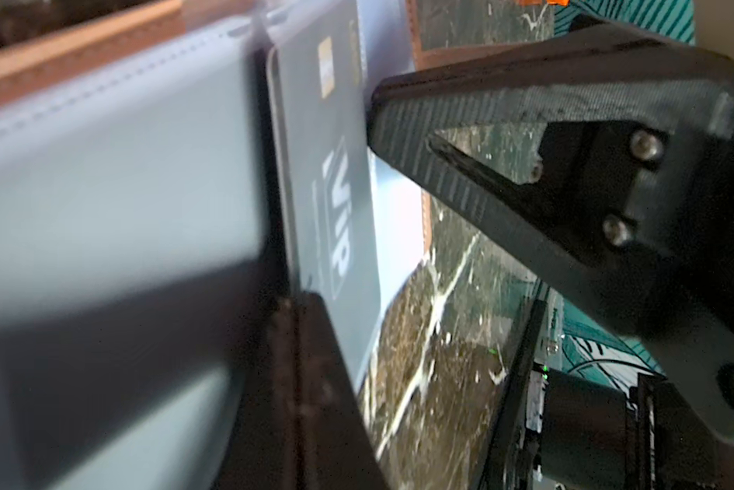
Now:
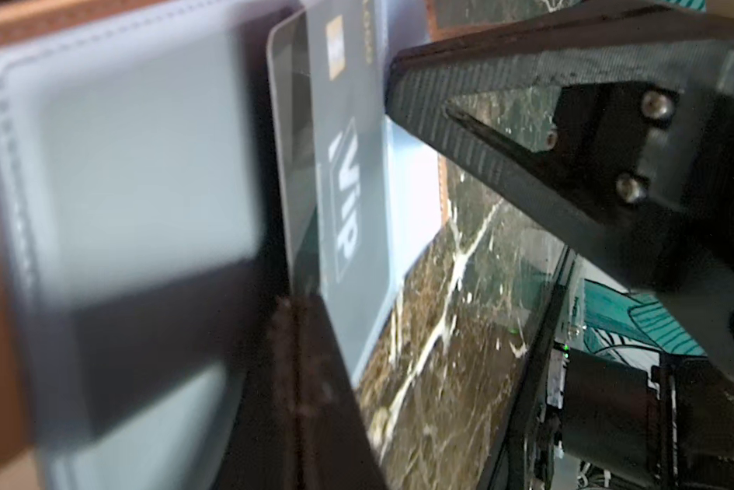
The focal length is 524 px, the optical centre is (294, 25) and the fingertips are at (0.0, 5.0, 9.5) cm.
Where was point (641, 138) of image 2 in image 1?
[630, 178]
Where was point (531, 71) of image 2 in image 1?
[518, 105]
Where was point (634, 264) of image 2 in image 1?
[621, 310]
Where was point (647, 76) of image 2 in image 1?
[637, 115]
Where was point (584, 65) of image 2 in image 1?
[572, 102]
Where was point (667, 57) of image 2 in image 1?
[658, 96]
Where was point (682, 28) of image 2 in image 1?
[673, 66]
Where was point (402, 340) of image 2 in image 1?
[377, 403]
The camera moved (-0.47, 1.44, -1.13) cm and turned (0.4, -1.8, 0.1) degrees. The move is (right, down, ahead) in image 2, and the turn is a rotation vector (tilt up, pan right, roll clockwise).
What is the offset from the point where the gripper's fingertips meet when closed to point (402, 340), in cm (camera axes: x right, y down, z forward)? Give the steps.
In image 1: (377, 403)
Lens distortion: small
Without the rotation = (377, 403) rotated by (-0.4, 1.8, -0.1) degrees = (395, 411)
Parallax in y = 411 - 340 = 71 px
Pixels from centre = 411 - 25 = 386 px
Depth = (focal length × move down - pixels from centre × move ahead) / parallax = (524 × 1.44 - 386 × (-1.13)) / 71 = (754.56 - (-436.18)) / 71 = 1190.74 / 71 = 16.8 cm
Right of the camera ≈ 3.5 cm
Down from the camera ≈ 9.5 cm
From the fingertips = (right, down, depth) - fingertips = (3.5, 9.5, 16.8) - (0.0, 5.0, 9.5) = (3.5, 4.5, 7.3) cm
Is that point where the fingertips would close? no
